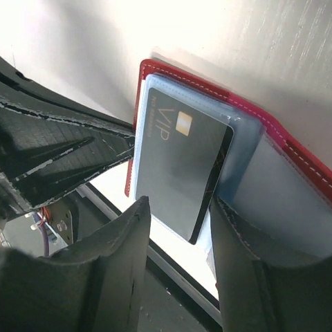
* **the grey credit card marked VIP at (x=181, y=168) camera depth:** 16cm
